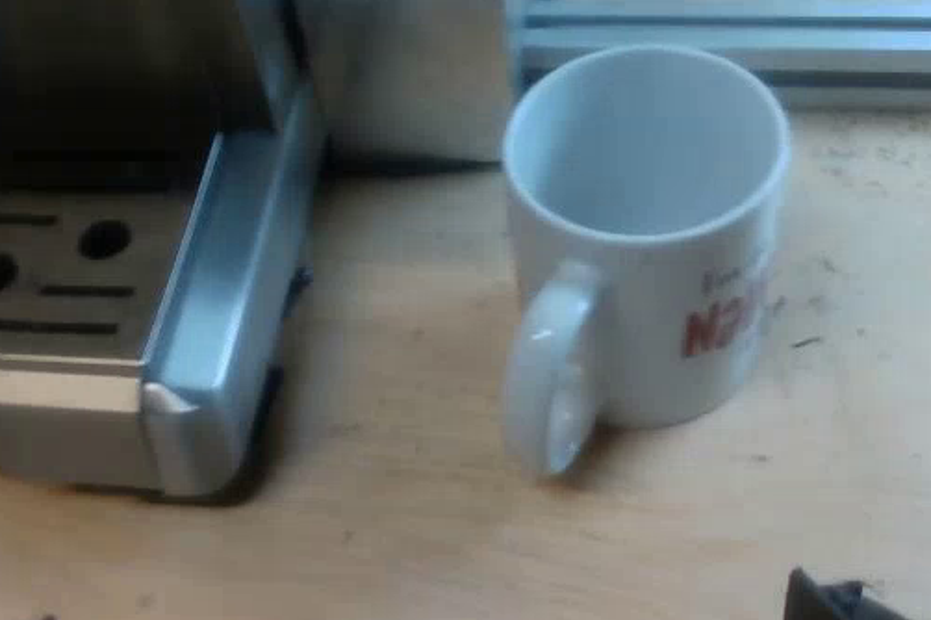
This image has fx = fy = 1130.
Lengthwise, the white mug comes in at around 4.7 inches.
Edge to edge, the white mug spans 2.9 inches.
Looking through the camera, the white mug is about 12.1 inches away.
